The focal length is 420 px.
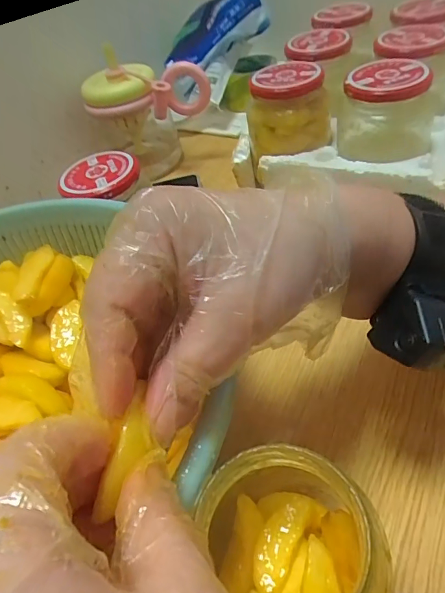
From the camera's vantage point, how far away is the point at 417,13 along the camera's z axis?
1.487 feet

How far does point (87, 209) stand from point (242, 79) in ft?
1.441

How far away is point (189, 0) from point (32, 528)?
0.795 meters

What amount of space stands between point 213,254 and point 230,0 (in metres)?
0.643

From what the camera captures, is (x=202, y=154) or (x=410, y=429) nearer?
(x=410, y=429)

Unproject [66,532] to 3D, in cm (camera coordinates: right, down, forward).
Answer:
(-3.3, 5.0, 9.0)

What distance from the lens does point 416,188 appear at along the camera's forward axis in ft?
1.170

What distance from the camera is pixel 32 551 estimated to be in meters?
0.083

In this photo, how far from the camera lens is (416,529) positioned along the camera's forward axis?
0.812 ft

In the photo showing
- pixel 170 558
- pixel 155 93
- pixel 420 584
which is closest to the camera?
pixel 170 558

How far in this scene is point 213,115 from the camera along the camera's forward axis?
66.2 cm

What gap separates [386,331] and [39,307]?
0.225m

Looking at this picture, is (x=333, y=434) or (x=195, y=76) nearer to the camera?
(x=333, y=434)

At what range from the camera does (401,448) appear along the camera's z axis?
11.10 inches

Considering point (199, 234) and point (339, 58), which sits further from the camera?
point (339, 58)

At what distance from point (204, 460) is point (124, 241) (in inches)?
3.70

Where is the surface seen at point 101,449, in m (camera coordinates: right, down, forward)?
(-0.040, 0.051, 0.140)

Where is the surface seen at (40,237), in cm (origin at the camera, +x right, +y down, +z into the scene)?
(-15.2, -5.0, 35.2)

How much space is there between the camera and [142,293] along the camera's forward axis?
150mm

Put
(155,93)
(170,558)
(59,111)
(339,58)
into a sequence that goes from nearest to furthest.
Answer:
(170,558) → (339,58) → (155,93) → (59,111)

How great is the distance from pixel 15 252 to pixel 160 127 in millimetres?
330

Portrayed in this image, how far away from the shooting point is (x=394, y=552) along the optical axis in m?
0.243

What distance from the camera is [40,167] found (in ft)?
1.730
